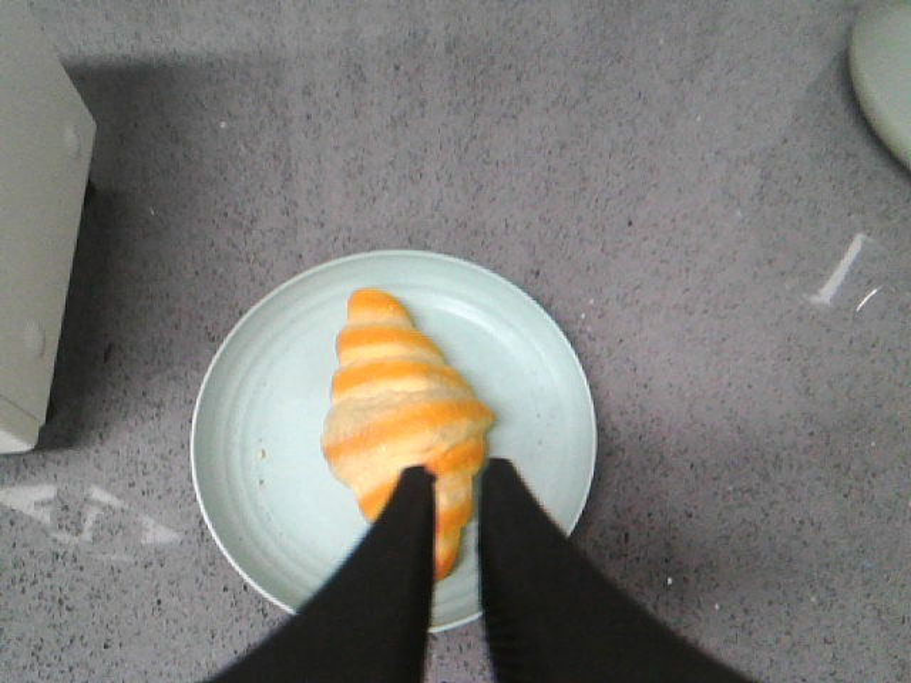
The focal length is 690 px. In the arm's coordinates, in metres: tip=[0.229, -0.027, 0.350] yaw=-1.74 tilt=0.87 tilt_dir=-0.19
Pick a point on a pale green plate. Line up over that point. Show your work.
Pale green plate: pixel (279, 515)
Going straight down, the gripper lands at: (465, 515)
Gap right in the picture ≈ -0.087 m
Gap up in the picture ≈ 0.060 m
Picture right, in the arm's axes = (cos(yaw), sin(yaw)) = (cos(-1.74), sin(-1.74)) = (-0.168, -0.986)
Picture up, in the arm's axes = (-sin(yaw), cos(yaw)) = (0.986, -0.168)
Move = gap right × picture right + gap up × picture up = -0.087 × (-0.168, -0.986) + 0.060 × (0.986, -0.168) = (0.074, 0.076) m
Goal = tip + move = (0.229, -0.027) + (0.074, 0.076) = (0.303, 0.049) m
Length of the move = √(0.074² + 0.076²) = 0.106 m
Lined up before the move (within 0.02 m)? 0.106 ≥ 0.02, so no
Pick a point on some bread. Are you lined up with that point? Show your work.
Bread: pixel (403, 411)
Going straight down, the gripper lands at: (465, 515)
Gap right in the picture ≈ -0.023 m
Gap up in the picture ≈ 0.094 m
Picture right, in the arm's axes = (cos(yaw), sin(yaw)) = (cos(-1.74), sin(-1.74)) = (-0.168, -0.986)
Picture up, in the arm's axes = (-sin(yaw), cos(yaw)) = (0.986, -0.168)
Move = gap right × picture right + gap up × picture up = -0.023 × (-0.168, -0.986) + 0.094 × (0.986, -0.168) = (0.097, 0.007) m
Goal = tip + move = (0.229, -0.027) + (0.097, 0.007) = (0.326, -0.020) m
Length of the move = √(0.097² + 0.007²) = 0.097 m
Lined up (within 0.02 m)? 0.097 ≥ 0.02, so no
